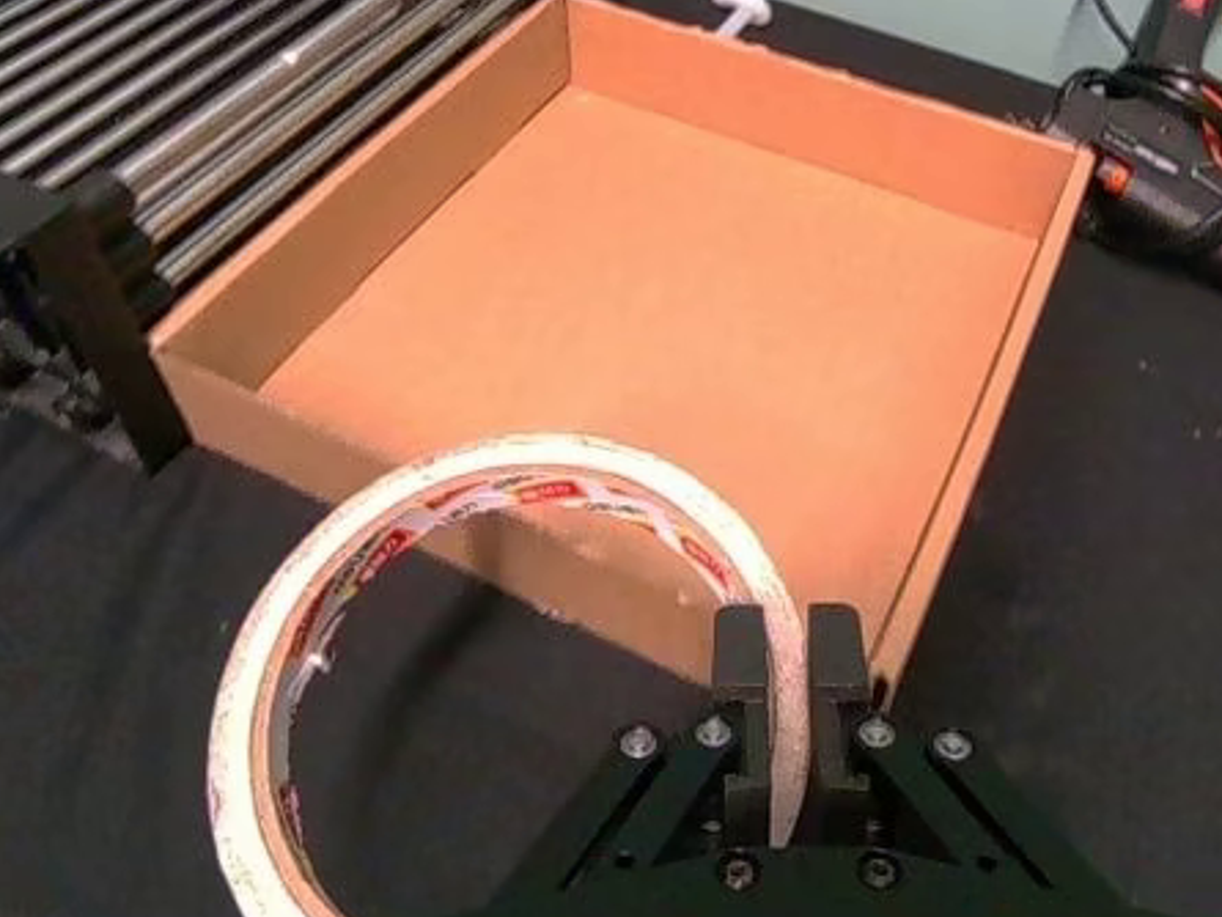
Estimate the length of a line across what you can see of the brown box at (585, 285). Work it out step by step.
Actual size: about 19.9 cm
Edge pixels: (306, 196), (997, 417)
Apparent size = sqrt((997 - 306)^2 + (417 - 196)^2) = 725 px
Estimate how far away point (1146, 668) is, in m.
0.262
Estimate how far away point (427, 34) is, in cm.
35.3
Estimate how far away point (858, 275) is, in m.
0.352
